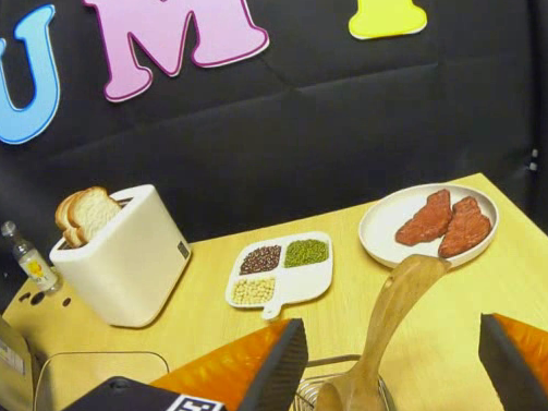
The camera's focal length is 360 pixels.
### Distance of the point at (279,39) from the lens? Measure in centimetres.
60.1 centimetres.

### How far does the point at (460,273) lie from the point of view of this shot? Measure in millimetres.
367 millimetres.

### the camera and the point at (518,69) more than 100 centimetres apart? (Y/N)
N.

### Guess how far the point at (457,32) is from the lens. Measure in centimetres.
58.7 centimetres.

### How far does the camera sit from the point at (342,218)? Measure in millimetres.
589 millimetres.

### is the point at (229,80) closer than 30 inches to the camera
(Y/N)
Y.

